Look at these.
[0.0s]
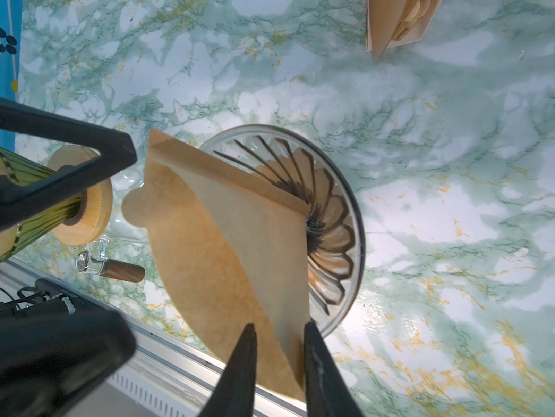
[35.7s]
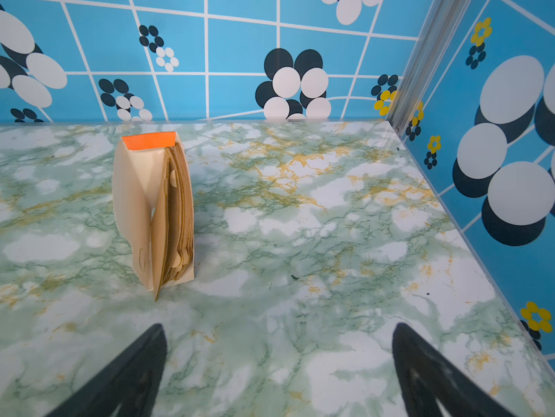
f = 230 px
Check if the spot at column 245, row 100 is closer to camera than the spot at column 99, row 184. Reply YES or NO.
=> NO.
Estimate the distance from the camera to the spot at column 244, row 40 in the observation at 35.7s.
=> 39.8 centimeters.
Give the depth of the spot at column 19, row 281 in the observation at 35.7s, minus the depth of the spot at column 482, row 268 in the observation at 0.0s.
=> 4.1 centimeters.
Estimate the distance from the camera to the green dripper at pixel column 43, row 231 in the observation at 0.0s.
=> 21.2 centimeters.
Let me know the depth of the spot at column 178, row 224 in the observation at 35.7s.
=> 24.7 centimeters.
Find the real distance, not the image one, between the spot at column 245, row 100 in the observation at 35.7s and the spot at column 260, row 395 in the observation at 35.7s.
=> 45.1 centimeters.
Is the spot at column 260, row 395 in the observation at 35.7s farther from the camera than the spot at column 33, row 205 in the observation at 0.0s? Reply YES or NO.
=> YES.
